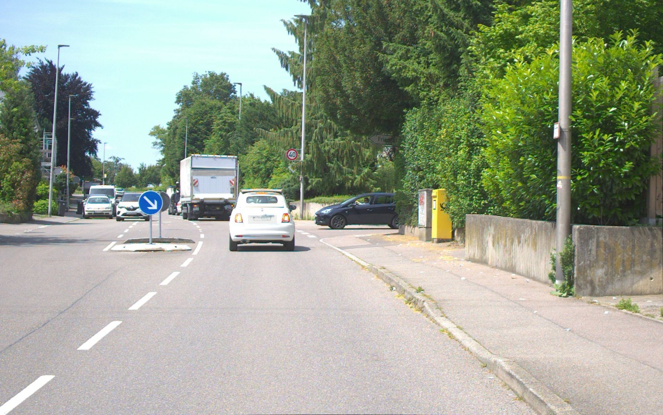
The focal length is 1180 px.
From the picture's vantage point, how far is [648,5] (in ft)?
63.1

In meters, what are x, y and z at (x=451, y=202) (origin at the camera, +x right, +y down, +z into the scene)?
(2.98, -0.01, 28.80)

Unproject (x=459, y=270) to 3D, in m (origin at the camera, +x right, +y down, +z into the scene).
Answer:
(2.20, 1.13, 20.06)

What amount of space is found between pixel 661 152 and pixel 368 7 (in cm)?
1853

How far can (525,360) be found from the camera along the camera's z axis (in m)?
9.81

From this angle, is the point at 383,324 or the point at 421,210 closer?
the point at 383,324

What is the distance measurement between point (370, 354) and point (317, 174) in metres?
50.3

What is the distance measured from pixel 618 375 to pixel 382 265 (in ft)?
44.1

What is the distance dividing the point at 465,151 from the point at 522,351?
17221 mm

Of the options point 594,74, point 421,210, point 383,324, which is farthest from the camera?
point 421,210

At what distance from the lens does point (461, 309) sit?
543 inches

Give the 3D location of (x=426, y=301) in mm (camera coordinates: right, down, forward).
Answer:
(1225, 1225, 14839)

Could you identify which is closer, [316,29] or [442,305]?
[442,305]

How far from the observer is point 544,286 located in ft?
53.9

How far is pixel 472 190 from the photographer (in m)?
27.3

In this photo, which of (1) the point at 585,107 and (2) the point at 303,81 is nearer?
(1) the point at 585,107

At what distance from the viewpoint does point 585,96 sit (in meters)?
16.1

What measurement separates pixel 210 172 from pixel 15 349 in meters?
54.8

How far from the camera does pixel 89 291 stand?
17.3 m

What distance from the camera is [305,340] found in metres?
11.8

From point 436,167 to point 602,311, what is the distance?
17.7 m

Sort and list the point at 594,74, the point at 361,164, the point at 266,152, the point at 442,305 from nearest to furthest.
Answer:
the point at 442,305
the point at 594,74
the point at 361,164
the point at 266,152

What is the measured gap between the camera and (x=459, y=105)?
28.6 m
